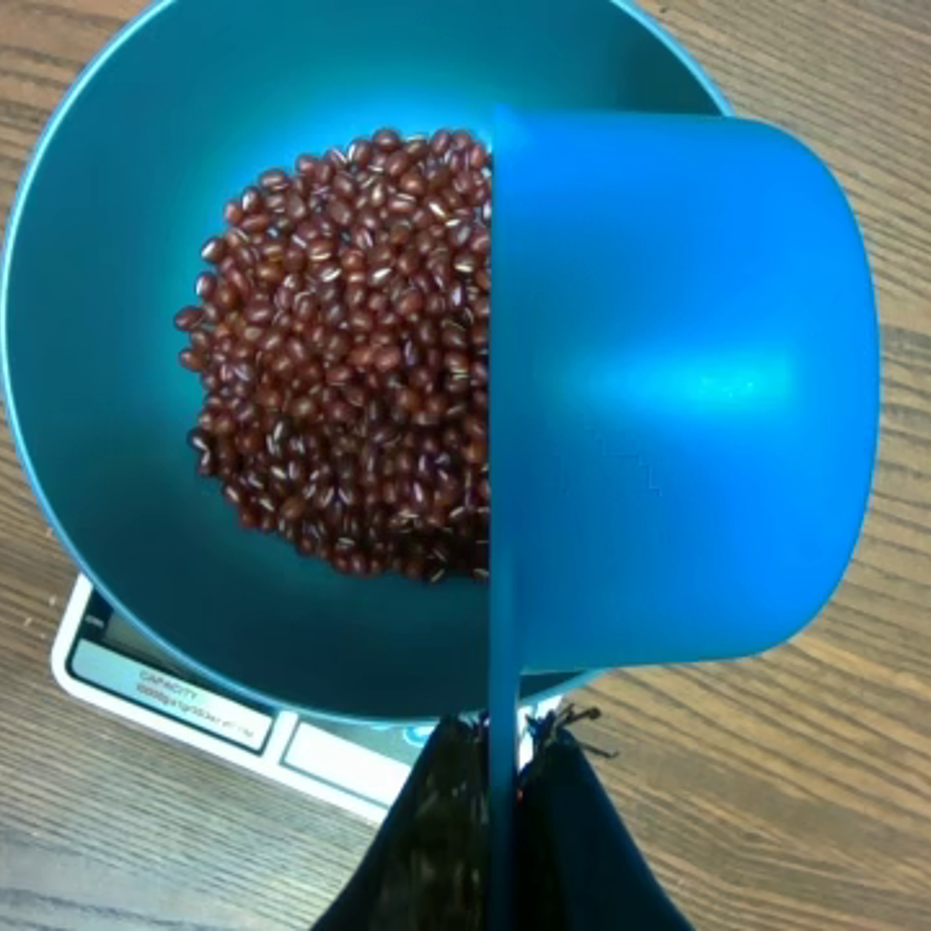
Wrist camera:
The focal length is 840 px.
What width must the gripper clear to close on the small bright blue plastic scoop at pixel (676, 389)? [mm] Best guess: 44 mm.
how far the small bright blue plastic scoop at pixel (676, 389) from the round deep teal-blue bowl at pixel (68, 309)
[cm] My estimate is 15.4 cm.
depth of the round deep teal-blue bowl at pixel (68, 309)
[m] Its depth is about 0.187 m.
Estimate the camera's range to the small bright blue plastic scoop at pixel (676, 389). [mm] The small bright blue plastic scoop at pixel (676, 389) sits about 92 mm away.
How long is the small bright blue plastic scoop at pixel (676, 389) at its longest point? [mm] It's about 68 mm long.
